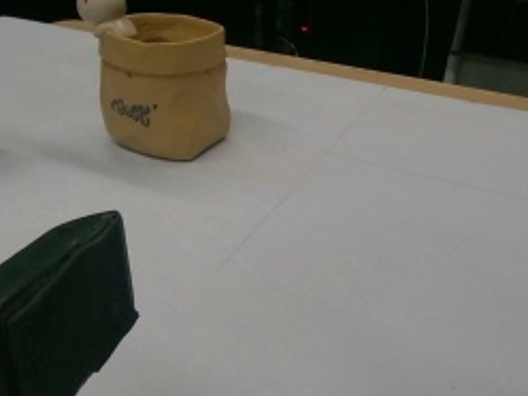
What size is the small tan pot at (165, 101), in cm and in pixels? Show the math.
Real size ≈ 7.8 cm
Edge pixels: (101, 86), (224, 86)
Size in pixels = 224 − 101 = 123 px
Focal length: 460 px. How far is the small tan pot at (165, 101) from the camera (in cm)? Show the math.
Depth = focal length × real size ÷ size in pixels = 460 × 7.8 ÷ 123 = 29.2 cm
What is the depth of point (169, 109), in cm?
28.2
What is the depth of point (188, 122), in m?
0.290
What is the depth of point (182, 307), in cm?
20.1
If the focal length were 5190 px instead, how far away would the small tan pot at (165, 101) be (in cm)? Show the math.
Depth = focal length × real size ÷ size in pixels = 5190 × 7.8 ÷ 123 = 329.1 cm
